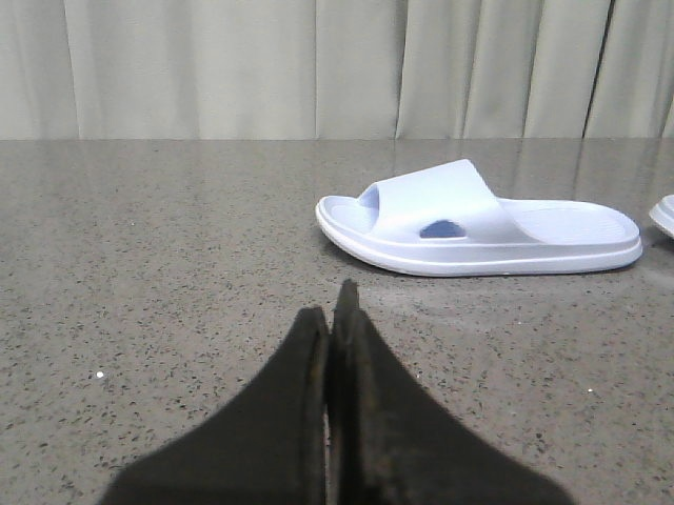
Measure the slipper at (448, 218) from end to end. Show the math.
Real size ~ 22.7 cm
Edges: (318, 222), (621, 213)
Apparent size = sqrt((621 - 318)**2 + (222 - 213)**2) = 303 px
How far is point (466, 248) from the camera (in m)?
0.345
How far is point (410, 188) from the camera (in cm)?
38.1
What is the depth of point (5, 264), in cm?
35.5
